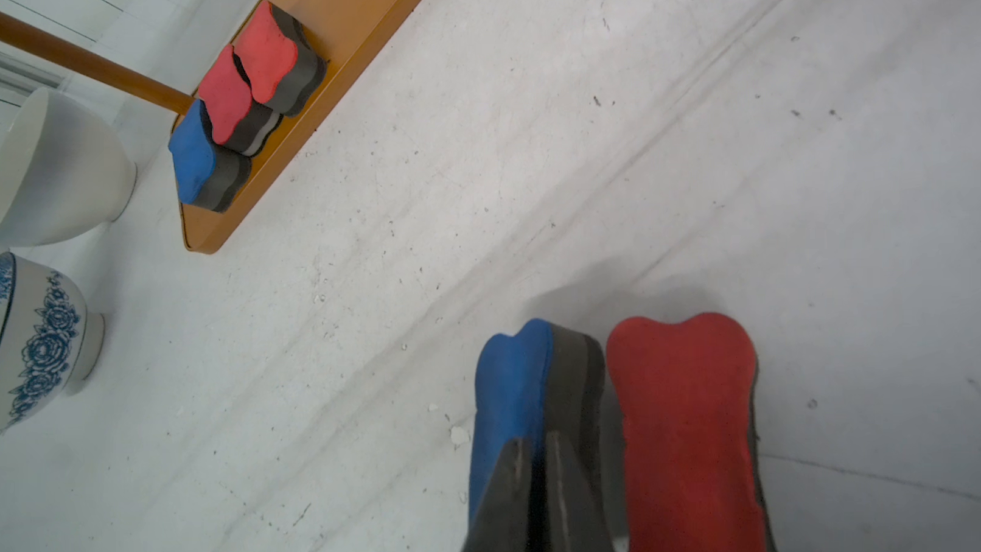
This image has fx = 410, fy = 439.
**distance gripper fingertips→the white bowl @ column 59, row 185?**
417 millimeters.

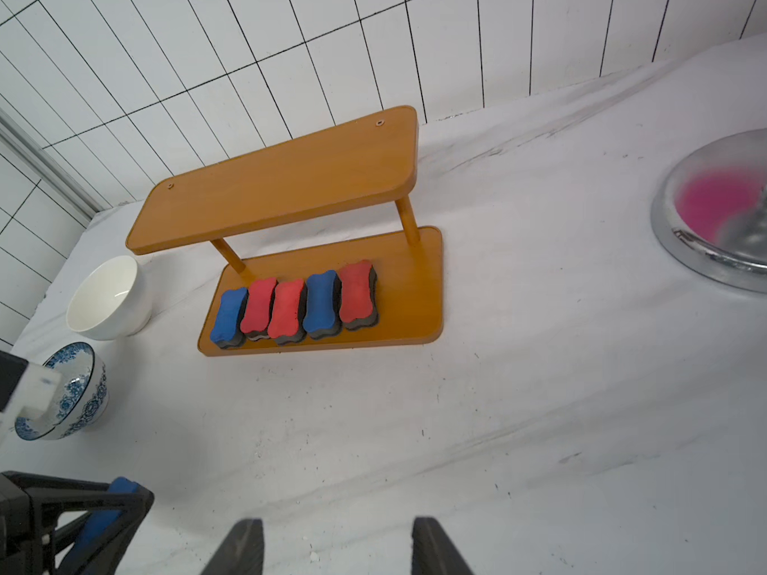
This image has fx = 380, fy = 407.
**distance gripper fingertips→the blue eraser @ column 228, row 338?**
358 millimeters.

